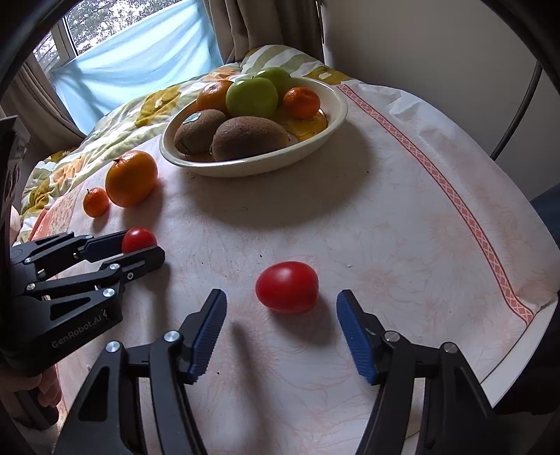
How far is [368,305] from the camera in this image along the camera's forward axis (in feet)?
0.394

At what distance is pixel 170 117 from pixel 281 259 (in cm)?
78.5

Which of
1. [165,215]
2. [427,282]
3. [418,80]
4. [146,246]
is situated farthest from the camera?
[418,80]

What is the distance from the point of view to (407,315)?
112mm

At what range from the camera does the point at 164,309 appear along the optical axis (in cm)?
13.2

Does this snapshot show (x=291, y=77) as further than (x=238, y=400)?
Yes

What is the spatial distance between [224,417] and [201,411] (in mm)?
16

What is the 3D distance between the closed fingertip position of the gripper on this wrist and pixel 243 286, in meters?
0.026

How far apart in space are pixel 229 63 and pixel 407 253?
1285 millimetres

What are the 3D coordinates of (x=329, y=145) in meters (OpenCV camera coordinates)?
(0.048, -0.092, 0.193)

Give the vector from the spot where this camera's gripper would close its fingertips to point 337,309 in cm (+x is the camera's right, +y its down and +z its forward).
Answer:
(3.1, 0.3, -1.6)

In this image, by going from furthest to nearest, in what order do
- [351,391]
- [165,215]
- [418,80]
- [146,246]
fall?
[418,80] → [165,215] → [146,246] → [351,391]

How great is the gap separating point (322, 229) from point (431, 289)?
0.293ft

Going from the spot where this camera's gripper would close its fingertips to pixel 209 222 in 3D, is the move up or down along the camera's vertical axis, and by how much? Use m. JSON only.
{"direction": "up", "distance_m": 0.050}

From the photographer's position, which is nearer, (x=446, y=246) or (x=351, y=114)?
(x=446, y=246)

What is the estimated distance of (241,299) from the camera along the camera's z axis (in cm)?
13.1

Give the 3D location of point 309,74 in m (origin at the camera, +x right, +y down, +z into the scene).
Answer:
(0.117, -0.664, 0.669)

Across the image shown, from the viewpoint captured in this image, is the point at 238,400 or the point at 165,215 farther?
the point at 165,215

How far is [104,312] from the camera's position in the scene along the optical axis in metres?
0.076

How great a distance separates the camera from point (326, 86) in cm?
19.8

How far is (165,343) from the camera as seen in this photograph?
6.6 cm

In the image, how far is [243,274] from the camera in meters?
0.140

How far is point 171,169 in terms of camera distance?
206 mm

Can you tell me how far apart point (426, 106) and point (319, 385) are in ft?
0.946

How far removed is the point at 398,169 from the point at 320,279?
128 mm

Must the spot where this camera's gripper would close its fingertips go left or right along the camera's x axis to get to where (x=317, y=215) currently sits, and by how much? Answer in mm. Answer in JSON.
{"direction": "right", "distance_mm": 26}

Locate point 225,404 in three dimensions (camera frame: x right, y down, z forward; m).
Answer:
(-0.033, 0.100, 0.098)
